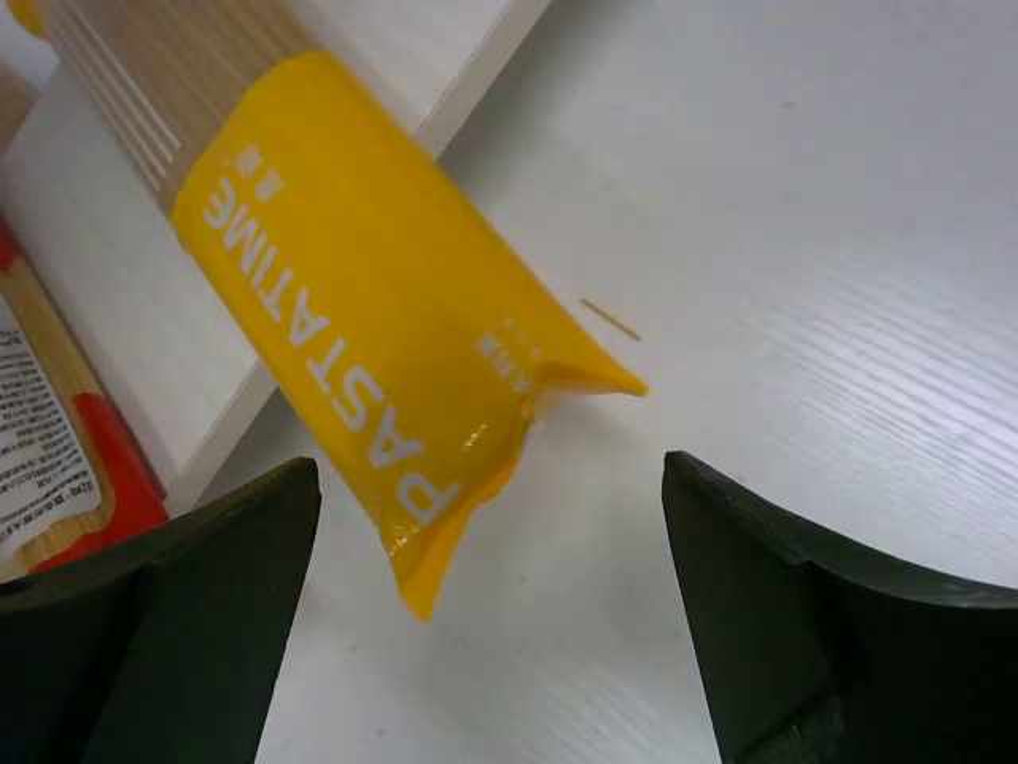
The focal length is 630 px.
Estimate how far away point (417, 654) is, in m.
0.257
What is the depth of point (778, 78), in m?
0.233
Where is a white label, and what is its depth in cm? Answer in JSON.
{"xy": [48, 478], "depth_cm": 20.5}
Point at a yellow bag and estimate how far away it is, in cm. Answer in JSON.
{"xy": [407, 335], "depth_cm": 15.9}
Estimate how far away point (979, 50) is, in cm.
21.0
